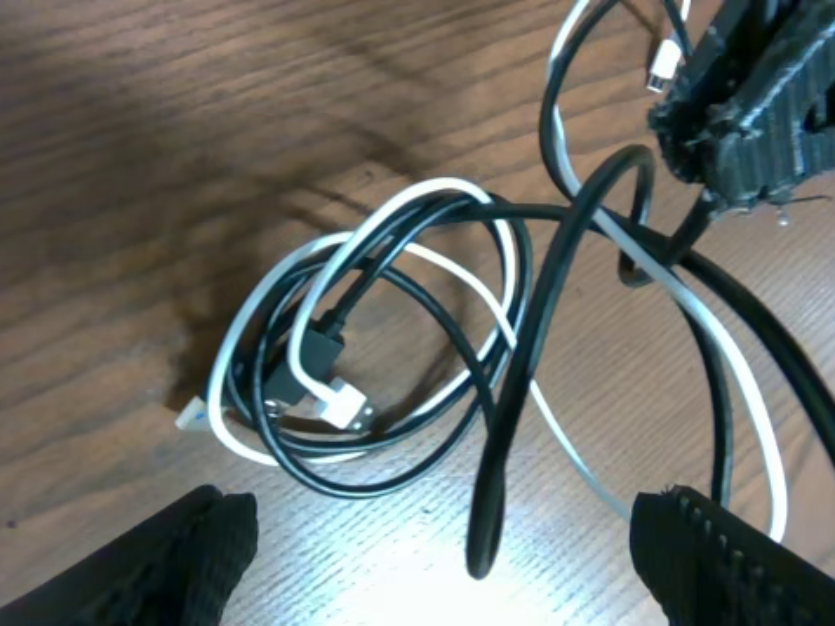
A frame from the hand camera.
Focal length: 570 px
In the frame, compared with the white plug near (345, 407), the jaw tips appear lower.
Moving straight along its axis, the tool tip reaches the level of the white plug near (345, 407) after 3 in.
